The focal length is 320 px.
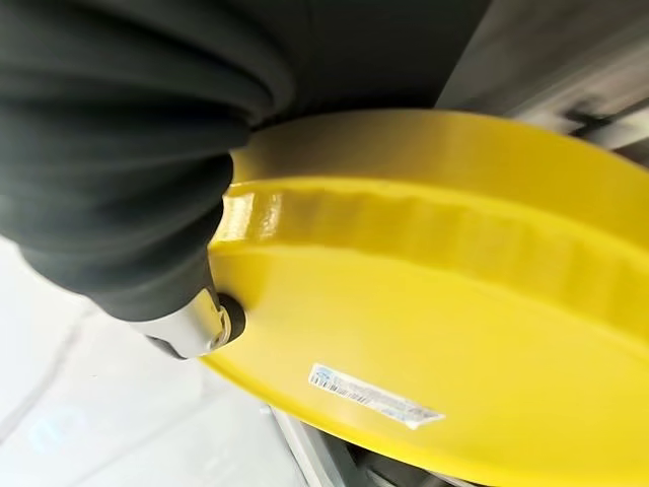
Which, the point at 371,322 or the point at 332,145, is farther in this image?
the point at 371,322

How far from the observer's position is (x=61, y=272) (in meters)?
0.06

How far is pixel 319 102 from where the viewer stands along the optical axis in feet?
0.26

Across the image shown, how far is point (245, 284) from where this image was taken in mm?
110

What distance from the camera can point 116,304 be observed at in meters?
0.07

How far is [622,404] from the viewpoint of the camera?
9.1 centimetres

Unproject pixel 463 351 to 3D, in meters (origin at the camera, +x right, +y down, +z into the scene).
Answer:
(0.048, 0.029, 0.100)

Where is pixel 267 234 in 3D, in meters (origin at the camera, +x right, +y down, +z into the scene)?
(-0.009, -0.005, 0.069)

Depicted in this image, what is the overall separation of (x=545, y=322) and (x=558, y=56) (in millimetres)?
71

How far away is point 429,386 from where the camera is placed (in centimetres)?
12.3

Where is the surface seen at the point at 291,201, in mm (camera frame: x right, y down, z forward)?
(-4, -12, 68)

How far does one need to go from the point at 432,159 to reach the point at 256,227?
0.04 m

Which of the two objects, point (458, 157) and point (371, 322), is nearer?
point (458, 157)

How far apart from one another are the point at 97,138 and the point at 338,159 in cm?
4.2

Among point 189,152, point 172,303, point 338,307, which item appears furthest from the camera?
point 338,307

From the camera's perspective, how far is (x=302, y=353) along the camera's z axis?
13.7 cm

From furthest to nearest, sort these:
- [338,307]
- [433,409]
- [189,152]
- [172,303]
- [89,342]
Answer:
[89,342], [433,409], [338,307], [172,303], [189,152]

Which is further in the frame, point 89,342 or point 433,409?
point 89,342

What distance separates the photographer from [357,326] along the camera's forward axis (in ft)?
0.35

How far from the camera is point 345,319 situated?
0.351 ft

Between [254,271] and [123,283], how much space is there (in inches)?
1.76

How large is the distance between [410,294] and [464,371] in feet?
0.14

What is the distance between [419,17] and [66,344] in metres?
0.45
